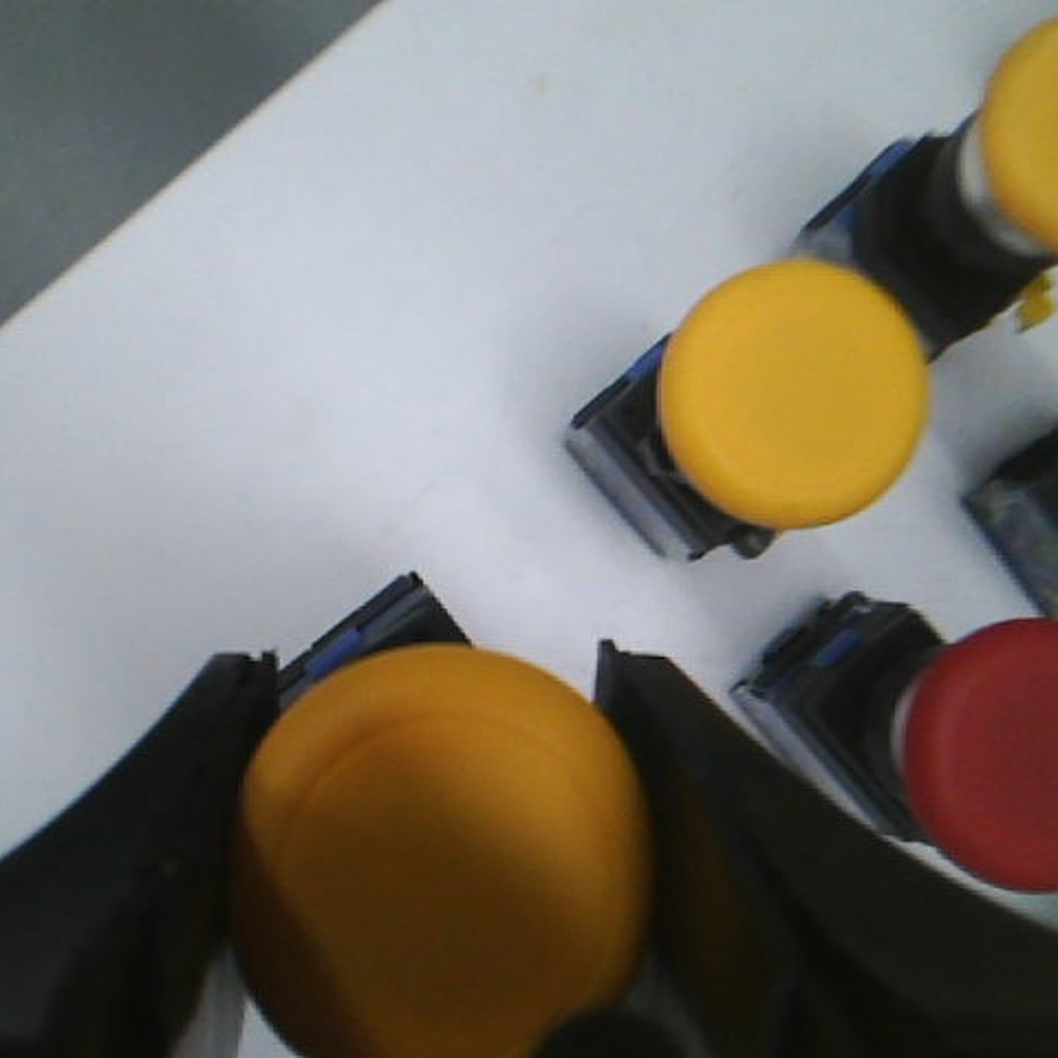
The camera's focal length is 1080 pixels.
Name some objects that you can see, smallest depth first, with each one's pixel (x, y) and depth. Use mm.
- yellow cylinder: [441, 851]; 95 mm
- yellow cylinder: [794, 393]; 154 mm

